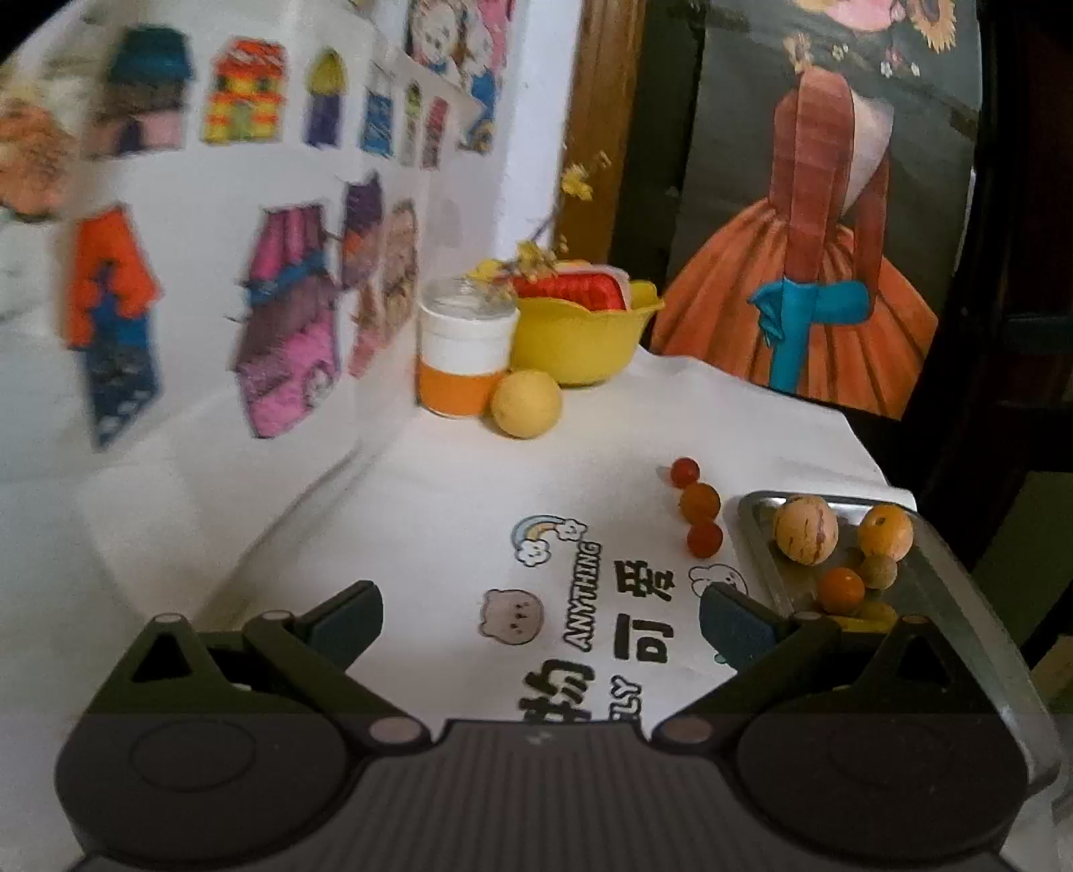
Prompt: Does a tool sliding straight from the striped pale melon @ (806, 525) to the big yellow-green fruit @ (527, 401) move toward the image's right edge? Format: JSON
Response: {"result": "no"}

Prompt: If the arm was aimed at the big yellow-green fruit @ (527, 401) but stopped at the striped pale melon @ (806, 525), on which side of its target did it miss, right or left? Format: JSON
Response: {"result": "right"}

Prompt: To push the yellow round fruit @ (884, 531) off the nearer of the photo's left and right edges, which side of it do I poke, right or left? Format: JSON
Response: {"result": "left"}

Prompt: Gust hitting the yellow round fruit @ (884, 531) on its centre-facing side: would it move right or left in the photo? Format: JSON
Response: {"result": "right"}

